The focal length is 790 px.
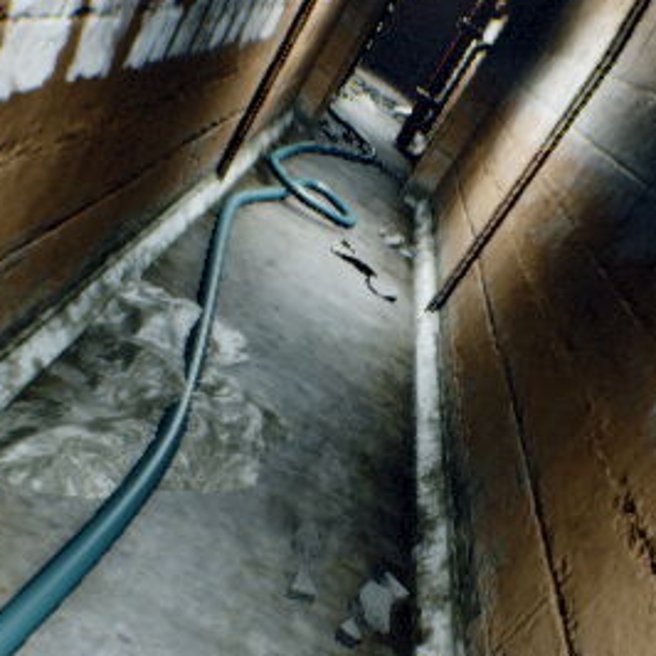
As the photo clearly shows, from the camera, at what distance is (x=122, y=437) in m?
2.60

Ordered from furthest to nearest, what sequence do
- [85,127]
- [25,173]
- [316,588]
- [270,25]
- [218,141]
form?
1. [218,141]
2. [270,25]
3. [316,588]
4. [85,127]
5. [25,173]

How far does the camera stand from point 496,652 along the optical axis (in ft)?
7.33

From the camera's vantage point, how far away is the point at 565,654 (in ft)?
6.30

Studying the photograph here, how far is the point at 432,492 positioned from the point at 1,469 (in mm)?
1764

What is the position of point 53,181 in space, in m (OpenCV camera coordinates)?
(-0.68, -0.35, 2.10)

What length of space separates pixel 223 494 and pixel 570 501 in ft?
3.91

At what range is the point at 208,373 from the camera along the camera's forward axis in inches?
131

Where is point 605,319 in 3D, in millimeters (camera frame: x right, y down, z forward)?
(1028, -22, 2849)

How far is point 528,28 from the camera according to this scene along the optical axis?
7994 mm

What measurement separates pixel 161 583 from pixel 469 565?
1.10 m

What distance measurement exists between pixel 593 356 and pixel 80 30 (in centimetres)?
192

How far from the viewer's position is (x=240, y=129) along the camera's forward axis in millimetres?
5083

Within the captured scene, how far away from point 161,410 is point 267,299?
160 cm

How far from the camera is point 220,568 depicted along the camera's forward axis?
2.43 metres

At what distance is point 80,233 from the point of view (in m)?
2.67

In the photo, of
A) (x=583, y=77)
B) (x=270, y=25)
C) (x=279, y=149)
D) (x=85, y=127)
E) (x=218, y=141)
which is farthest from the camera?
(x=279, y=149)

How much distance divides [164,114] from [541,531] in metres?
1.91

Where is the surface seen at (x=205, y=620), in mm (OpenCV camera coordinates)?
(-346, 846, 2220)

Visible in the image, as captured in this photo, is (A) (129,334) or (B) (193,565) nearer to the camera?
(B) (193,565)

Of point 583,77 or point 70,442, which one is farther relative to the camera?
point 583,77

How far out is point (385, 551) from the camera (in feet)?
9.76

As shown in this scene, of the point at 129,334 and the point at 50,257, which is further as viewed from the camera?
the point at 129,334
